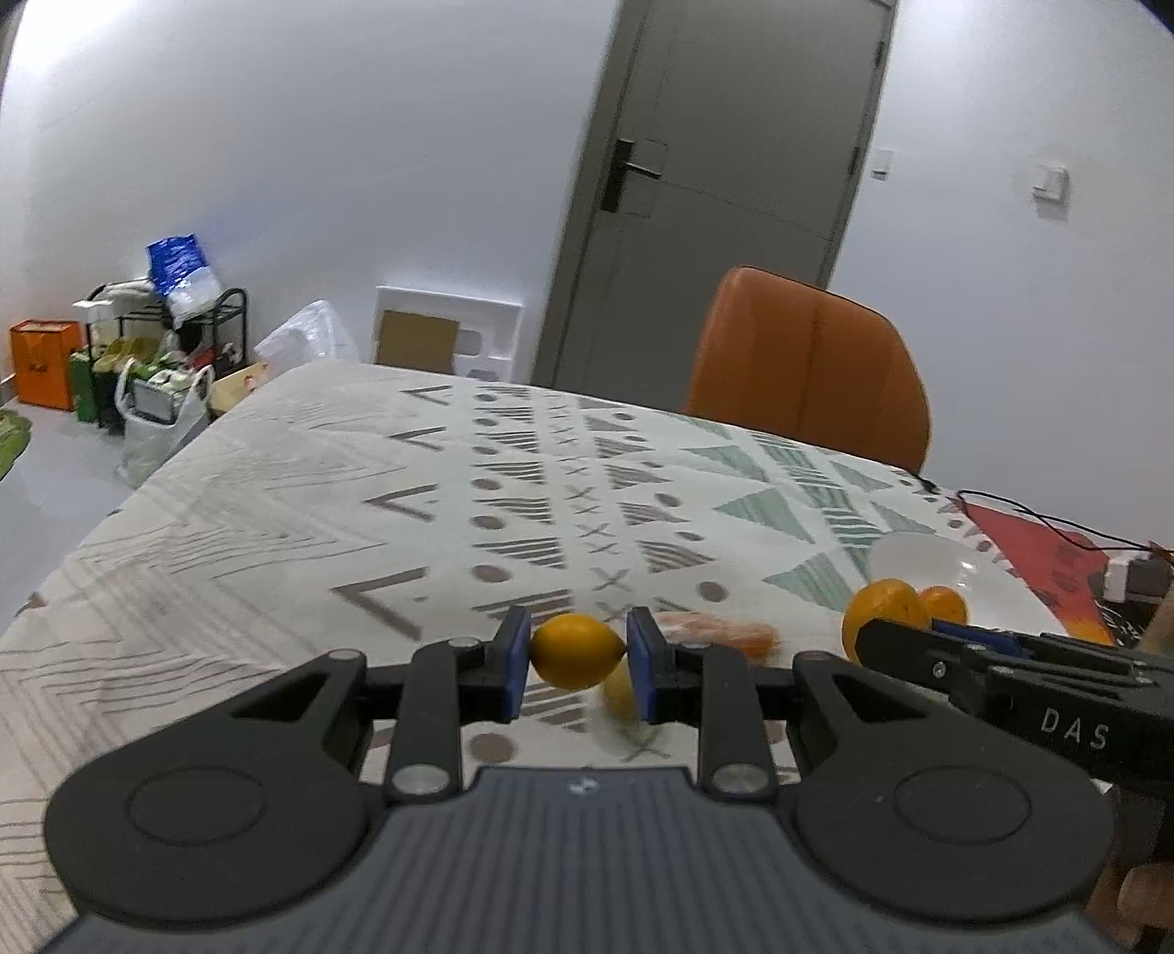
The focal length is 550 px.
### how wide is the small yellow lemon @ (577, 650), more than 0.3 in?
Yes

### Say which is more distant from the camera: the small yellow lemon @ (577, 650) or the bowl.
The bowl

